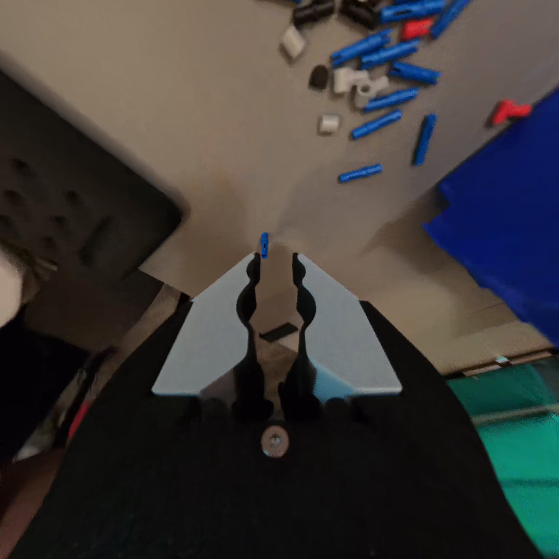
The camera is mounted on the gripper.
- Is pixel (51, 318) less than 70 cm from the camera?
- Yes
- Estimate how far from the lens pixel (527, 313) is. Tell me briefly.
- Somewhere near 16.8 cm.
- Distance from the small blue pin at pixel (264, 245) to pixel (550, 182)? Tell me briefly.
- Around 14.4 cm.
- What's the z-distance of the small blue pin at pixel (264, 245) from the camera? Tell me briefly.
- The small blue pin at pixel (264, 245) sits about 16.9 cm away.
